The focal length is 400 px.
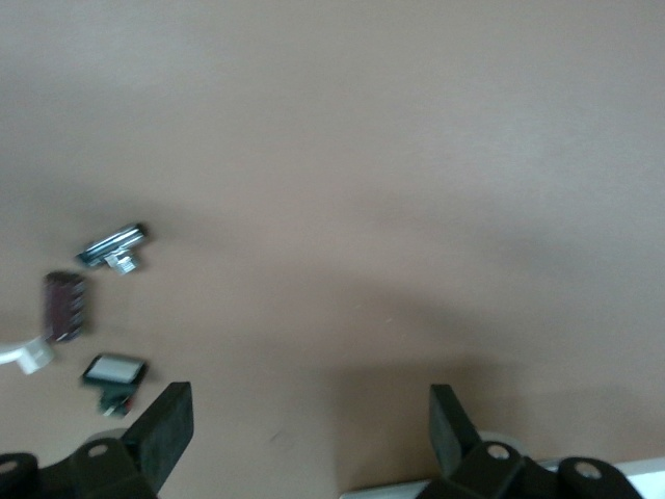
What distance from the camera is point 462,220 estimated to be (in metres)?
0.384

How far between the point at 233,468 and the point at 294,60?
43.0 cm

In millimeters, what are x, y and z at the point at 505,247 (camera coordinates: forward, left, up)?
(396, -167, 6)

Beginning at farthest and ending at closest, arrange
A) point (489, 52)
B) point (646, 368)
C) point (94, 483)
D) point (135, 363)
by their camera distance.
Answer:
point (646, 368), point (135, 363), point (489, 52), point (94, 483)

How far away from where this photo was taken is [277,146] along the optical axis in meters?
0.351

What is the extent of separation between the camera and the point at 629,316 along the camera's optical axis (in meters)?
0.431

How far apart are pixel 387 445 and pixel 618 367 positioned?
27.6 cm

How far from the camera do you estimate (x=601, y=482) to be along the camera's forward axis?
91 mm

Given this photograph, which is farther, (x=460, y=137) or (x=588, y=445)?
(x=588, y=445)

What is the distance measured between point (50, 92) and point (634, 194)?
0.533 m

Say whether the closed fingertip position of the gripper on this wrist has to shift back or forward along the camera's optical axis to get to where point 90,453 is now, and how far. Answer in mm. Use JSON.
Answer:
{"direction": "back", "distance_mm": 62}

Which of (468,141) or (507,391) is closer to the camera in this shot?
(468,141)

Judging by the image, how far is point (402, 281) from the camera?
399 mm

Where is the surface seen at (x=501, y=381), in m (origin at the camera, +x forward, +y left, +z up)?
(0.444, -0.183, -0.141)

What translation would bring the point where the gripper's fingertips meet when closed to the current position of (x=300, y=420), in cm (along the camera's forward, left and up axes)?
(27.7, 2.8, -12.1)

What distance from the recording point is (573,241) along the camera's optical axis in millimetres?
399

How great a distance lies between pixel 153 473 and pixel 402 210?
0.300 m

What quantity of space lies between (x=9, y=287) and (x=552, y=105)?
0.525 metres

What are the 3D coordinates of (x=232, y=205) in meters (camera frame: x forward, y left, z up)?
(0.364, 0.094, 0.044)

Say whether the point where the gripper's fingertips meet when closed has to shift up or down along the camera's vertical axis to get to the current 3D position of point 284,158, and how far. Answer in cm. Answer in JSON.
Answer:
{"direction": "up", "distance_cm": 14.6}

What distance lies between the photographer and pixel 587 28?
1.113 feet

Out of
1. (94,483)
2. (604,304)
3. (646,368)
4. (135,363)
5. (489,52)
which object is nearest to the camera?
(94,483)

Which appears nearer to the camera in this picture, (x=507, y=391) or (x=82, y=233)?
(x=82, y=233)

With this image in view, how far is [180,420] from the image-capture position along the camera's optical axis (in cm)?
14.1

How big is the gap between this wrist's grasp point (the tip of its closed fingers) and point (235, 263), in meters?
0.239

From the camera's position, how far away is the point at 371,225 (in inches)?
14.93

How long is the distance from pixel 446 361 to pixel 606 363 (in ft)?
0.610
